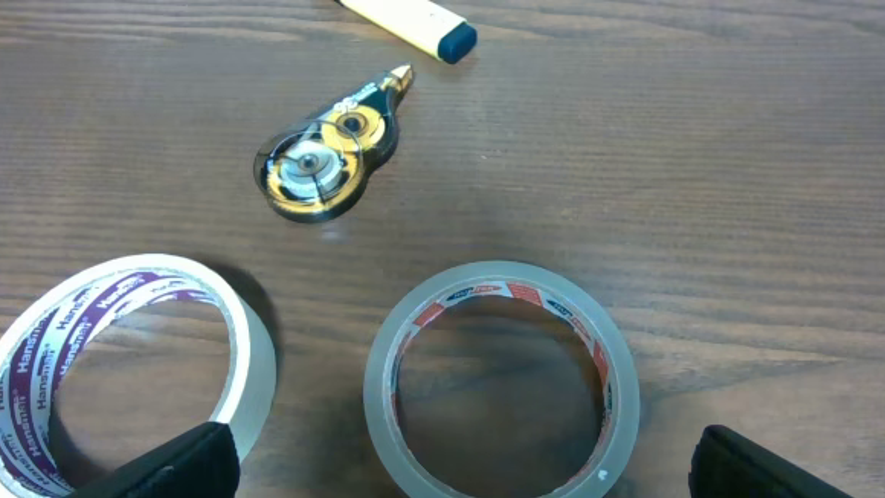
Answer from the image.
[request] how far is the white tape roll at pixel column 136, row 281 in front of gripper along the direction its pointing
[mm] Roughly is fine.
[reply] The white tape roll at pixel column 136, row 281: 96 millimetres.
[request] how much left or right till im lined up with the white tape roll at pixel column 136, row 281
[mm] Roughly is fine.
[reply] Close to 122 millimetres left.
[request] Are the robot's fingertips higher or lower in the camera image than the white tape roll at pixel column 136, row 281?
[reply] In the camera image, the robot's fingertips appear lower than the white tape roll at pixel column 136, row 281.
